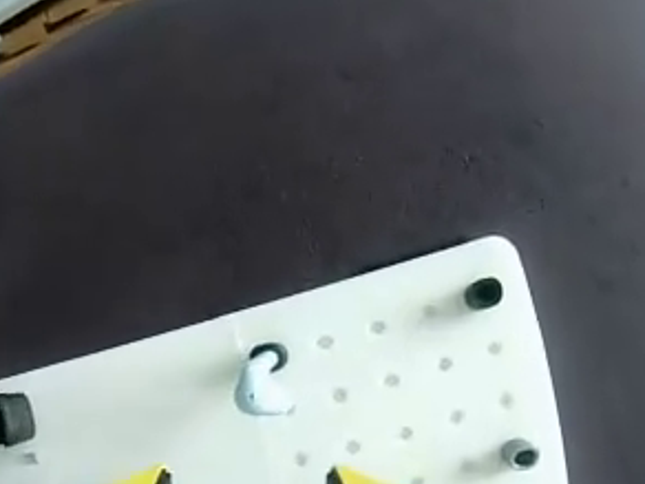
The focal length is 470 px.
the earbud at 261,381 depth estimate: 13.3 cm
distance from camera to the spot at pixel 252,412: 13.1 cm
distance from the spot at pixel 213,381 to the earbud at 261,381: 4.3 cm
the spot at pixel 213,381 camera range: 16.7 cm
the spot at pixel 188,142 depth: 19.8 cm
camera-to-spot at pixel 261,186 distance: 19.0 cm
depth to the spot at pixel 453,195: 18.2 cm
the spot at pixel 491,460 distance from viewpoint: 15.2 cm
